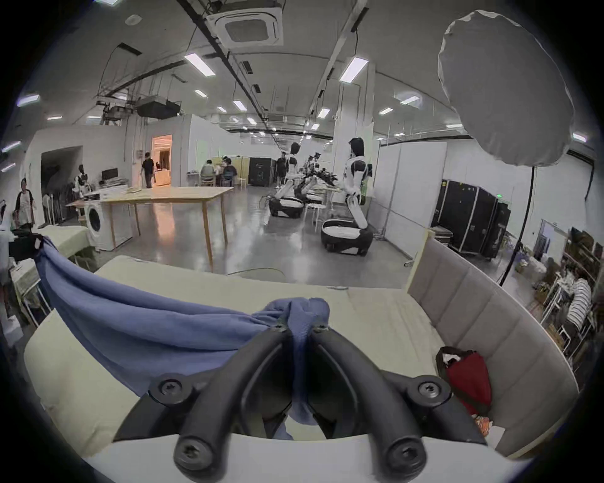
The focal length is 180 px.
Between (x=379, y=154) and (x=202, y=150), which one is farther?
(x=202, y=150)

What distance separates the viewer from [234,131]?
6.401 meters

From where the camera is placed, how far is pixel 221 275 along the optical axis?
902mm

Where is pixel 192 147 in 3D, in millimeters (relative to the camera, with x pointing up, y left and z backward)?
(3522, 4063, -5225)

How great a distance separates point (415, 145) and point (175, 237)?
393.5 centimetres

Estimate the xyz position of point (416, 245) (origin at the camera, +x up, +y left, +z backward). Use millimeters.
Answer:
(-52, -1651, -2241)

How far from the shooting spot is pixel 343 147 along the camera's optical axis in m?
4.926

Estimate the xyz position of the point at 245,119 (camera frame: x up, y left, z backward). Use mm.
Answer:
(5277, 2423, -6289)

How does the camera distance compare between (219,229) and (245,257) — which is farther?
(219,229)

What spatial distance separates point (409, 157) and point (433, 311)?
8.385 feet

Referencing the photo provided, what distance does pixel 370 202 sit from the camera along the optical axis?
3.617 metres

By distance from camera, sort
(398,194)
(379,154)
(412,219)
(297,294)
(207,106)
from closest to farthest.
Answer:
(297,294), (412,219), (398,194), (379,154), (207,106)

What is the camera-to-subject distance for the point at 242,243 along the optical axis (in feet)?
7.754

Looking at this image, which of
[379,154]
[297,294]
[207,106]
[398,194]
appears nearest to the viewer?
[297,294]

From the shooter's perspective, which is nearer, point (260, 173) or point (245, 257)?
point (245, 257)

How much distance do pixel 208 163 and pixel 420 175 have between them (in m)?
6.277

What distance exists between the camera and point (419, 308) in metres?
0.766

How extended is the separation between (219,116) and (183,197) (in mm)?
7357

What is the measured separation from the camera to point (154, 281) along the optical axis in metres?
0.729

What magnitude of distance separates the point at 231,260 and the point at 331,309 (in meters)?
1.461

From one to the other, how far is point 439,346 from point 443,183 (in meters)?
4.165

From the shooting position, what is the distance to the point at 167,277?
0.787 m

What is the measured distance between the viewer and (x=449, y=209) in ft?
9.960
